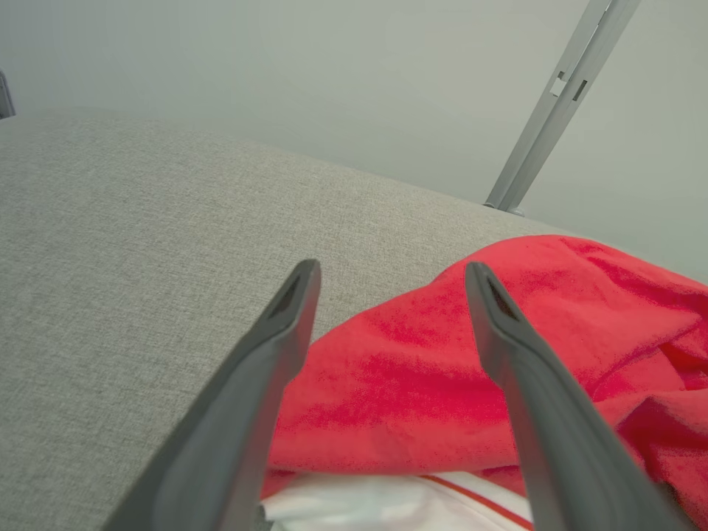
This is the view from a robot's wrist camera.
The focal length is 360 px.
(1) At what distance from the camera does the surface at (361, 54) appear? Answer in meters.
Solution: 0.580 meters
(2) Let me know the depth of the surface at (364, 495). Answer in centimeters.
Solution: 15.7 centimeters
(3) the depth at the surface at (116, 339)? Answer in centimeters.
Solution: 18.6 centimeters
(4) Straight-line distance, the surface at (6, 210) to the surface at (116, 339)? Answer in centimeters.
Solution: 13.8 centimeters
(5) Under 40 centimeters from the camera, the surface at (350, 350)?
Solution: Yes
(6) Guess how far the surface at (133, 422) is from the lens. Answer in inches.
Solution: 6.4 inches
